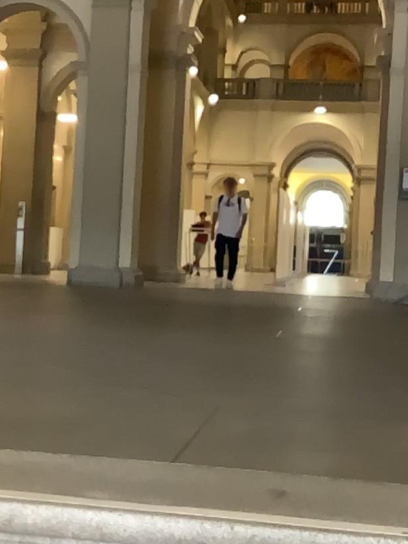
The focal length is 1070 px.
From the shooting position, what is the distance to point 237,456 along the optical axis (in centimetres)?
249

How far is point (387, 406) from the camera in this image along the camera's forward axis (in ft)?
11.0

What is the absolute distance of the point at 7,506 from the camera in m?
1.97

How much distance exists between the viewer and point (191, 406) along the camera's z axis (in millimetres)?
3181
